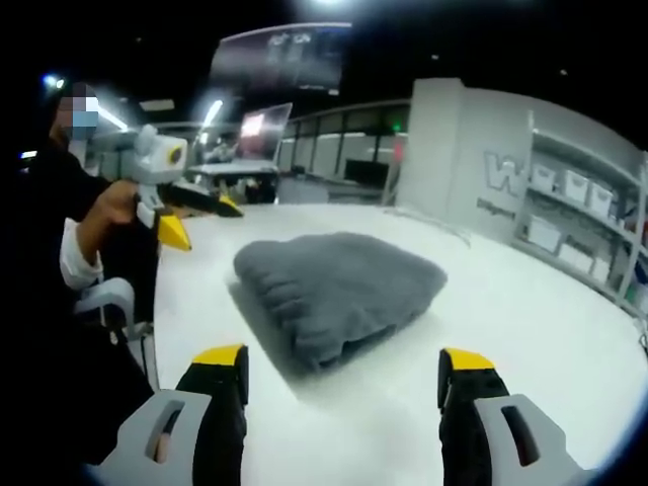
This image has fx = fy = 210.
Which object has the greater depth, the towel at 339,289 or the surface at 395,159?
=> The surface at 395,159 sits farther back.
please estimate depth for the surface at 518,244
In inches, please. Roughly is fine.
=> Approximately 61 inches.
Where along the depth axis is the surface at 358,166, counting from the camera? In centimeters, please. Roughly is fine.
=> I'd estimate 358 centimeters.
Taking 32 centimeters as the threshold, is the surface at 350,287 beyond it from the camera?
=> nope
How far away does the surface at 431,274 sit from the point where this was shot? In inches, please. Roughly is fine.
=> 9 inches, roughly.
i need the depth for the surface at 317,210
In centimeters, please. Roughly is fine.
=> Depth: 75 centimeters.
